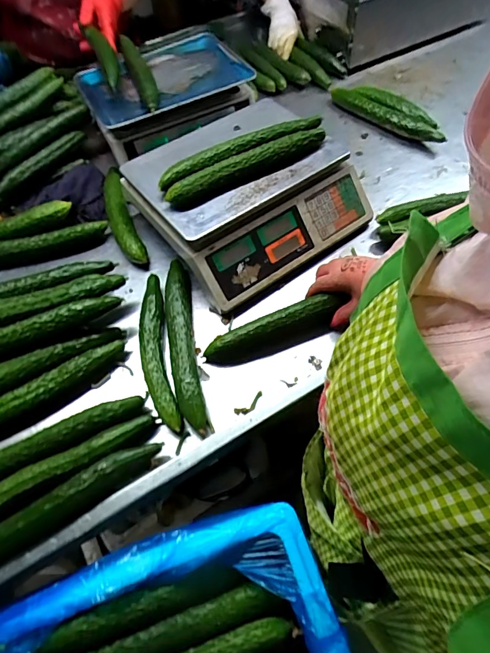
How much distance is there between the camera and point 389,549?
0.28 m

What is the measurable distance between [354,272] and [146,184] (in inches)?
13.51

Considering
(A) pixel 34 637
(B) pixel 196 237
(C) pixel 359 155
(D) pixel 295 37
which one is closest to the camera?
(A) pixel 34 637

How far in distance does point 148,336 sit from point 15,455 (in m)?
0.22

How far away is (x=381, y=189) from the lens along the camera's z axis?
0.74 metres

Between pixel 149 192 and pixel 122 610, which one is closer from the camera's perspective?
pixel 122 610

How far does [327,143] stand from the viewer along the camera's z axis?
647 mm

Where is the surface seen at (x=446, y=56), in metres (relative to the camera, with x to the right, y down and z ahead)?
(0.470, -0.633, 0.927)

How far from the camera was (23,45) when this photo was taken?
2.785 feet

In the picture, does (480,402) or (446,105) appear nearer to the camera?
(480,402)

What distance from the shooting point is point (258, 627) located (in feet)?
1.49

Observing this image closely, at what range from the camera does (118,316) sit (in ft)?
2.02

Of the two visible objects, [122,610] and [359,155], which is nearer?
[122,610]

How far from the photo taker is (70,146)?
28.10 inches

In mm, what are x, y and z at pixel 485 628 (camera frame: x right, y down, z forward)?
(117, 147, 193)

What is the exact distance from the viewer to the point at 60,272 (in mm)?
616

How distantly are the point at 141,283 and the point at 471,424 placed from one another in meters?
0.56

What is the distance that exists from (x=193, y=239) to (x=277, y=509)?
1.223 feet

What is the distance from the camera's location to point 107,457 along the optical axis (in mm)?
474

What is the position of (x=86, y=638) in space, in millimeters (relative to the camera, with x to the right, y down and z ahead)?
(-170, 335, 426)

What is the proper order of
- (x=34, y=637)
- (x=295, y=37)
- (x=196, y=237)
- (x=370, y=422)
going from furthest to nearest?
(x=295, y=37), (x=196, y=237), (x=34, y=637), (x=370, y=422)

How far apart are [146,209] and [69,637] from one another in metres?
0.55

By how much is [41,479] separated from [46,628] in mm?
151
